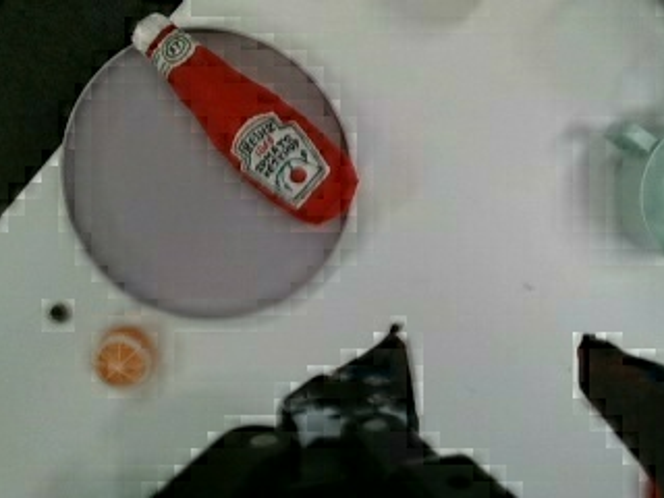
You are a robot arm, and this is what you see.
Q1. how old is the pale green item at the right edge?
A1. Can't tell its age from the photo.

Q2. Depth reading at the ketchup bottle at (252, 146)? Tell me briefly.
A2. The depth of the ketchup bottle at (252, 146) is 0.539 meters.

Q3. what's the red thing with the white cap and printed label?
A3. It's a Heinz tomato ketchup bottle, apparently a soft toy version.

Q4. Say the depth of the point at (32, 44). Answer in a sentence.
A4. Seen from the camera, the point at (32, 44) lies at a depth of 1.454 meters.

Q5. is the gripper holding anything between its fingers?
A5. No, the space between the gripper fingers is empty.

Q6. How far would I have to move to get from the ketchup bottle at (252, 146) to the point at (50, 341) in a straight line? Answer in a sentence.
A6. Measured in 3D, the distance from the ketchup bottle at (252, 146) to the point at (50, 341) is 0.295 meters.

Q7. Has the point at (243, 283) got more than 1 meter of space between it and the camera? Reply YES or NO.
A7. NO.

